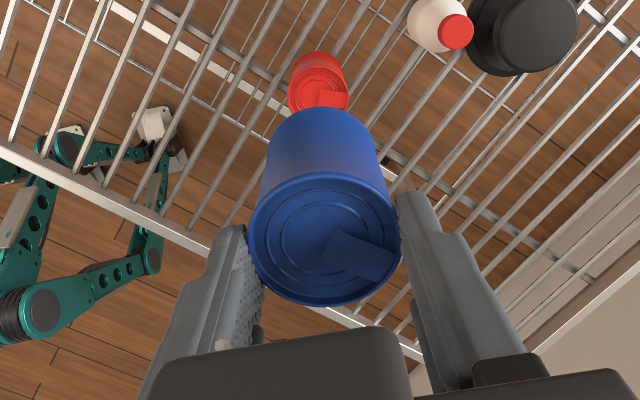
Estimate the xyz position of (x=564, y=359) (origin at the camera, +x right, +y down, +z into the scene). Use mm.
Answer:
(707, 462, 1279)

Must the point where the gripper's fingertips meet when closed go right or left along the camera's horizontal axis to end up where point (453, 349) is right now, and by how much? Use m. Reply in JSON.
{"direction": "right", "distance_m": 0.024}

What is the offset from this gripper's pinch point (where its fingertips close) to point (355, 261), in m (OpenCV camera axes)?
(0.010, 0.007, -0.003)

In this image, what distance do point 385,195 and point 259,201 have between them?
0.04 meters

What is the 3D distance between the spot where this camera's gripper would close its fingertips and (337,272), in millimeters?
12

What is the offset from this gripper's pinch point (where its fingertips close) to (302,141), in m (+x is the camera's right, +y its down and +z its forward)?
(-0.009, -0.037, 0.012)

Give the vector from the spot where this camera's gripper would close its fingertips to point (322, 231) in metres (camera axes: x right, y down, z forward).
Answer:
(-0.001, -0.004, -0.006)

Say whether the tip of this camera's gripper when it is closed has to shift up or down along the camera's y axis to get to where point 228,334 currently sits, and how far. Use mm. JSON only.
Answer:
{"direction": "down", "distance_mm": 18}

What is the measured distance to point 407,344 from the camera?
0.61 metres

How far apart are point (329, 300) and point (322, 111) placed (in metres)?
0.09

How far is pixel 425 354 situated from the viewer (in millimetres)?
117

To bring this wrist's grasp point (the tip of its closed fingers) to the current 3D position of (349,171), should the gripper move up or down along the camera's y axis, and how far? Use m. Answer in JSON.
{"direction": "up", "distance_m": 0.024}

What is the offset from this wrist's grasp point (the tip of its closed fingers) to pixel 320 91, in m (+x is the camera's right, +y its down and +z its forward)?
(-0.002, -0.108, 0.223)

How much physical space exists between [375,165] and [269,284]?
6.0 centimetres

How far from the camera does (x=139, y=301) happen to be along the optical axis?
166.1cm

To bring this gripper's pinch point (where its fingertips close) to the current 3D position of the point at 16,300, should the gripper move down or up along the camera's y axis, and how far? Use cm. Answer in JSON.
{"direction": "down", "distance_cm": 13.1}

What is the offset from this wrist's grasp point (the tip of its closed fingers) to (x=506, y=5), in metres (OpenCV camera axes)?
(0.158, -0.182, 0.223)

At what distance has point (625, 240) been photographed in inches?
51.08

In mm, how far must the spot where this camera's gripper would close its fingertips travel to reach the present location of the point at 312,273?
13

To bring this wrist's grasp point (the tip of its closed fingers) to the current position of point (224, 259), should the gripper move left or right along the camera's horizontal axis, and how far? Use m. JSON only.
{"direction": "left", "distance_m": 0.031}
